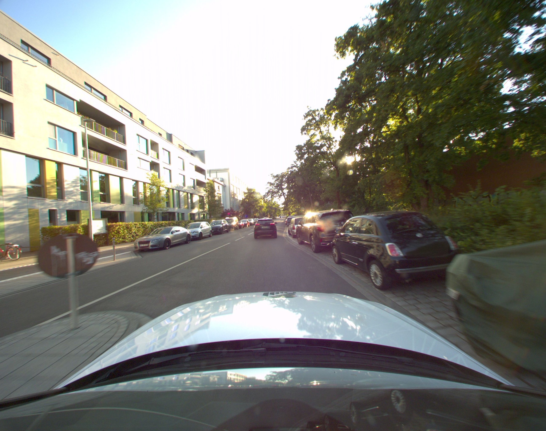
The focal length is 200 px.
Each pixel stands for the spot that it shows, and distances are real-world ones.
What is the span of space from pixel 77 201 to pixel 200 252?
15467 mm

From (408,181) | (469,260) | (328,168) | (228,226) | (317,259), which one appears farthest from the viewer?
(228,226)

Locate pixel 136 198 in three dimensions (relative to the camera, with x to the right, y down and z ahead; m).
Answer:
(-17.06, -1.84, 24.90)

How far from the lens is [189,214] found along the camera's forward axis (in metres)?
37.6

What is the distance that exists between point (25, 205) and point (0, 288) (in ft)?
42.2

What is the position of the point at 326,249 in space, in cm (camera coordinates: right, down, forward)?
(214, 150, 882)

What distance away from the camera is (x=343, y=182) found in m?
15.2

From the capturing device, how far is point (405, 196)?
31.6 ft

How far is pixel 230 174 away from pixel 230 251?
59705 millimetres

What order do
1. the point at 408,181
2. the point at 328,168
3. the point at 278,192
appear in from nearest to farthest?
the point at 408,181, the point at 328,168, the point at 278,192

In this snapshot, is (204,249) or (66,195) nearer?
(204,249)

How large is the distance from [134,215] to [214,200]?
17.5 meters

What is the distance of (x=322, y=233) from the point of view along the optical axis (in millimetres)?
7829

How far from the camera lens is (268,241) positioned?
1367 centimetres

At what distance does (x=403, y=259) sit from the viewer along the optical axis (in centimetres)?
367

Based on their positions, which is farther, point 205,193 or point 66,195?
point 205,193

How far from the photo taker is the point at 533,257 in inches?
74.1

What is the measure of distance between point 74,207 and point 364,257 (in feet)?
75.0

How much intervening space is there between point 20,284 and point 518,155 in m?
34.2

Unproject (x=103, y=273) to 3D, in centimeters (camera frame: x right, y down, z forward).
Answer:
(-599, 202, 706)

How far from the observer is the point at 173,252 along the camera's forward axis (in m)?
10.9

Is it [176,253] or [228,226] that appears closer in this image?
[176,253]

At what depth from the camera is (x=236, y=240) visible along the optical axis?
49.1 ft
